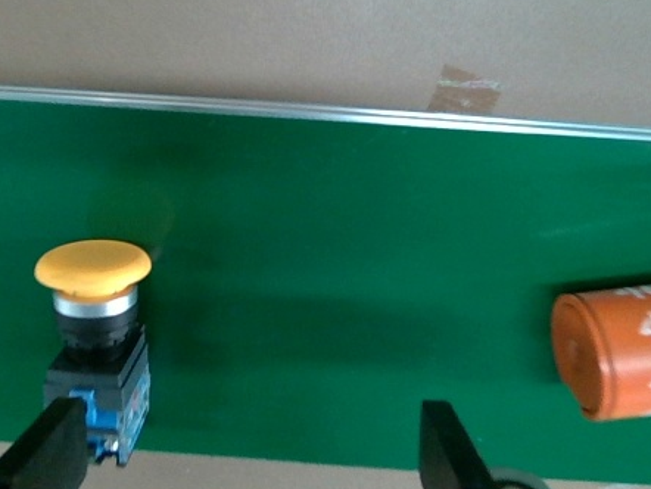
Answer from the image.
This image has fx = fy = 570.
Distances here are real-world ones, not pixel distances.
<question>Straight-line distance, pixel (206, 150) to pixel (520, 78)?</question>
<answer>15.1 centimeters</answer>
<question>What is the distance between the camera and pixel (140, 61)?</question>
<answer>25.3 centimeters</answer>
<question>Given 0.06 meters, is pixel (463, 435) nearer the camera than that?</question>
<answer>No</answer>
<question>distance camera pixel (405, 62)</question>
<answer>25.7 centimeters</answer>
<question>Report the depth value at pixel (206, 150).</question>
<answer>20.0 centimeters</answer>
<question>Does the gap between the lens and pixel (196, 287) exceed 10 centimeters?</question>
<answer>Yes</answer>
